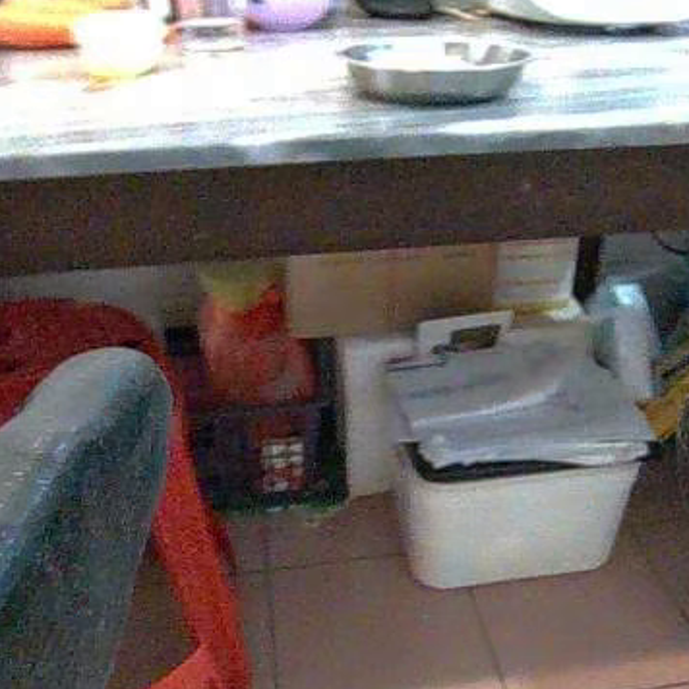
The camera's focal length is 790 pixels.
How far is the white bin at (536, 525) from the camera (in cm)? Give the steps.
True size ≈ 30.5 cm
Endpoints: (401, 517), (618, 530)
Apparent size = sqrt((618 - 401)^2 + (530 - 517)^2) = 217 px
Depth = focal length * true size / apparent size = 790 * 30.5 / 217 = 111.0 cm
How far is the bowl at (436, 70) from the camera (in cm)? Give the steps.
True size ≈ 12.9 cm
Endpoints: (349, 70), (521, 70)
Apparent size = 521 - 349 = 172 px
Depth = focal length * true size / apparent size = 790 * 12.9 / 172 = 59.2 cm
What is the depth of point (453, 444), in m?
0.974
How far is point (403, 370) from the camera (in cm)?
109.6
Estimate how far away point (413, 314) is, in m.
1.129
